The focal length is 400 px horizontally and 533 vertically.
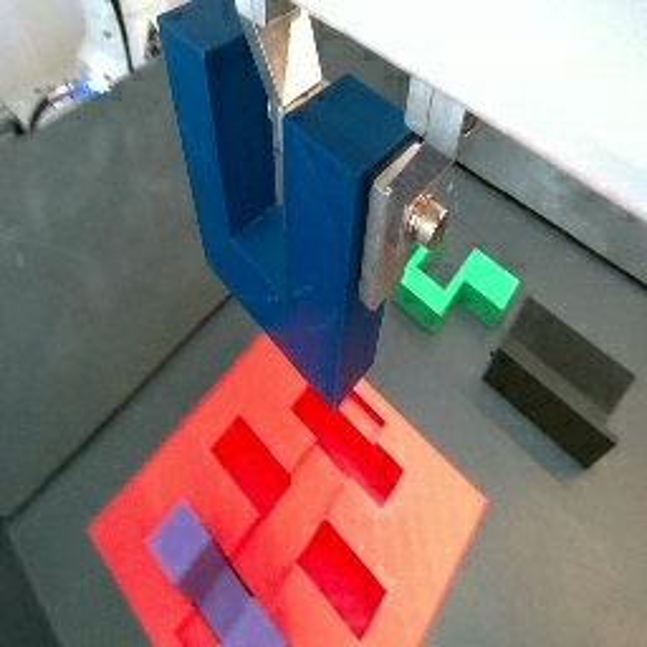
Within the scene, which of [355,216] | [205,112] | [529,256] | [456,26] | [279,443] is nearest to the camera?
[456,26]

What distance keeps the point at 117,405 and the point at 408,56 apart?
41.5cm

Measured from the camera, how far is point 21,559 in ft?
1.149

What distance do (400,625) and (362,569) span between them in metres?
0.054

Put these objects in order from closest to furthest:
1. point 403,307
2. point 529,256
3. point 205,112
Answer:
1. point 205,112
2. point 403,307
3. point 529,256

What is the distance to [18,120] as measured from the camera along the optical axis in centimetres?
63.8

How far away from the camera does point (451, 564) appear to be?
0.304 meters

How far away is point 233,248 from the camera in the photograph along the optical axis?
0.662ft

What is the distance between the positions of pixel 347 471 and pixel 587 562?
229 mm

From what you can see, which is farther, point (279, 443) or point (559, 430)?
point (559, 430)

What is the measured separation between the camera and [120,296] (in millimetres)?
408

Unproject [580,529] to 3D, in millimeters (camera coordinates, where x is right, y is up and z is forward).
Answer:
(248, -143, 368)

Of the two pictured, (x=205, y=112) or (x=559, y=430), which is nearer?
(x=205, y=112)

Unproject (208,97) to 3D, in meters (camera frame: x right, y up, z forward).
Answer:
(-0.043, 0.069, 0.157)

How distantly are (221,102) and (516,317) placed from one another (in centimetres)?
40.4

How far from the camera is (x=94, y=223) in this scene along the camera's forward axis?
39.3 cm

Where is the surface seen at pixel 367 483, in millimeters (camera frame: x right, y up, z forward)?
(45, -102, 341)

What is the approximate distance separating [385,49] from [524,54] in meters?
0.027

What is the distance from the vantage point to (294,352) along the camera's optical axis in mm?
198

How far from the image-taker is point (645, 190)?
2.27 inches

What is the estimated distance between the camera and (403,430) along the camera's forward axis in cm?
35.4

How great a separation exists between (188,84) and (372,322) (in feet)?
0.357

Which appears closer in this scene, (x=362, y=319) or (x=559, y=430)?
(x=362, y=319)
